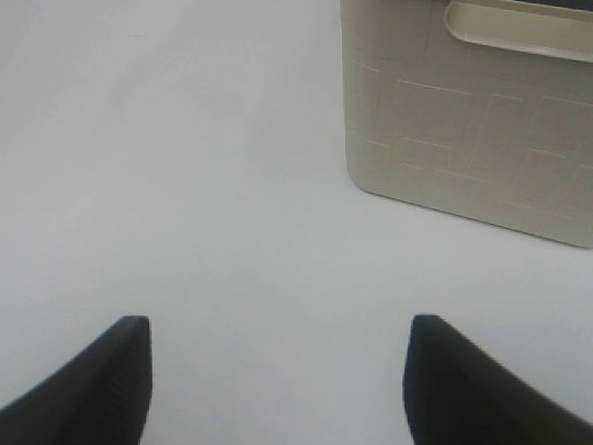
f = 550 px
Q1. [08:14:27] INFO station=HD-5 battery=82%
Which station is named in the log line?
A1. HD-5

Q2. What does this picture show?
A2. Two dark gripper tips point over a plain, pale surface, with part of a beige bin in the upper right corner.

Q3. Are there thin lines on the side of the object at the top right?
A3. Yes, there are.

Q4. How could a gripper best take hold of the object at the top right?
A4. By its protruding rim

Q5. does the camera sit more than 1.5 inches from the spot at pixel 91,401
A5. Yes.

